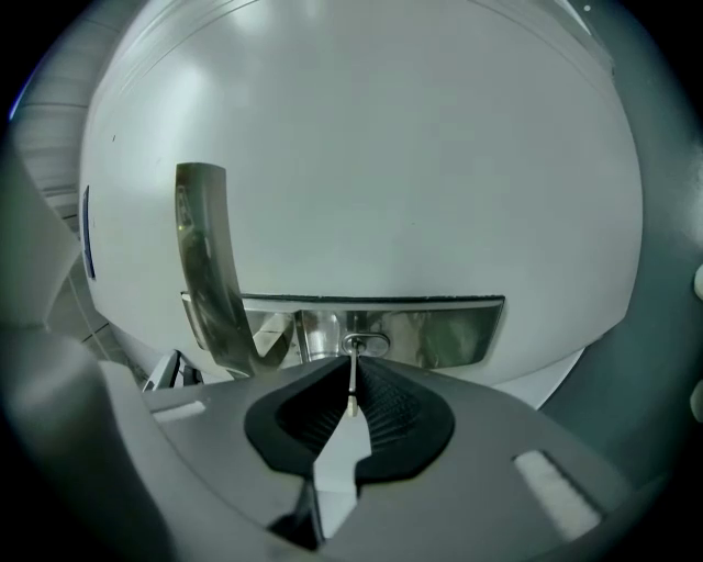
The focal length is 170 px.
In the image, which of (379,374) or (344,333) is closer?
(379,374)

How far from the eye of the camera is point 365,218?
119 mm

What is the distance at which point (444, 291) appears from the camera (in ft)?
0.464

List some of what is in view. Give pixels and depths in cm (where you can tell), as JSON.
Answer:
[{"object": "thin key", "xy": [353, 394], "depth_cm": 9.5}, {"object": "plate", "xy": [439, 329], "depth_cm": 15.1}, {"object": "handle", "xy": [210, 262]}]

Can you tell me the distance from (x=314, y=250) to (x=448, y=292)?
0.126 meters

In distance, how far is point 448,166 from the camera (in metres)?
0.106

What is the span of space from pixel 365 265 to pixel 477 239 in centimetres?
10.3

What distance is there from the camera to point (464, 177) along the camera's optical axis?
0.356 feet

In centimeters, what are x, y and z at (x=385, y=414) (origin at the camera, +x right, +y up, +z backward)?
(1.5, -7.3, -7.2)

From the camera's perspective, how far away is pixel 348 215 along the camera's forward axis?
11.9 centimetres

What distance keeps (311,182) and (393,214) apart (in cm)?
6.6

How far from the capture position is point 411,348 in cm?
15.4

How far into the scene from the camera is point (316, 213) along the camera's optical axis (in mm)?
117

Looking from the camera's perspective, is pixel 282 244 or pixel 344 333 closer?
pixel 282 244

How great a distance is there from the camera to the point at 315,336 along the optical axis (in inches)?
5.81

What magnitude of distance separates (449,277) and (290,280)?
5.55 inches

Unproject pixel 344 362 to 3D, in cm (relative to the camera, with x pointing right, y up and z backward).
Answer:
(-0.8, -5.3, -9.5)
